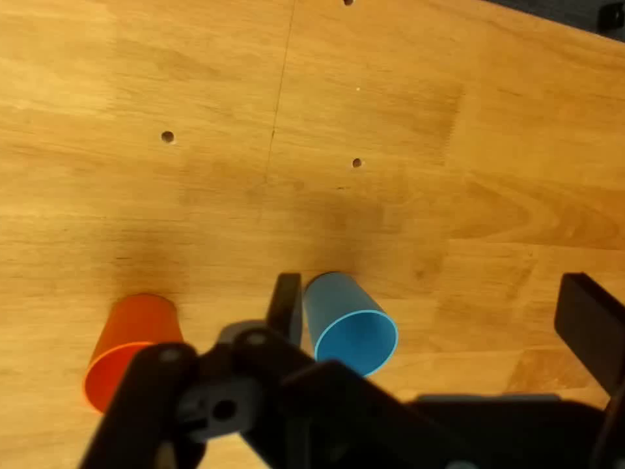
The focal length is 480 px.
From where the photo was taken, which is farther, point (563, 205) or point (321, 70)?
point (563, 205)

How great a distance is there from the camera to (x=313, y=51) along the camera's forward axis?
0.379m

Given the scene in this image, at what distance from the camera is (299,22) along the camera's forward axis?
36.7 cm

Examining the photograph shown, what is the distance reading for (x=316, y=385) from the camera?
3.51 inches

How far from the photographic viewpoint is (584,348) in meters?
0.138

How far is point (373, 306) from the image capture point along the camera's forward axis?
16.44 inches

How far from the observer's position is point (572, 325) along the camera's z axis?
14.5 cm

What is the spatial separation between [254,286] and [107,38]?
0.773 feet

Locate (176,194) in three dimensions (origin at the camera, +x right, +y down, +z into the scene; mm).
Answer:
(-111, -33, 404)

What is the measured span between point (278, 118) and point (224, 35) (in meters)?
0.073

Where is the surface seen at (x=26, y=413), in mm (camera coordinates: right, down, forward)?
(-264, 166, 462)

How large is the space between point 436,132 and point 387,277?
0.155 m

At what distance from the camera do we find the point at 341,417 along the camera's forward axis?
81 millimetres

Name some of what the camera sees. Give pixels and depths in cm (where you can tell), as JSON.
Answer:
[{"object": "orange cup", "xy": [137, 322], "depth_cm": 39.2}, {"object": "blue cup", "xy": [349, 322]}]

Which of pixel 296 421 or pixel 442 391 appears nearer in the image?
pixel 296 421

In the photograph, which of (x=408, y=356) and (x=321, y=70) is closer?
(x=321, y=70)

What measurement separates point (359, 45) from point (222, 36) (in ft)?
0.350

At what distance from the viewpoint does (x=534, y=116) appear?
45.2 cm
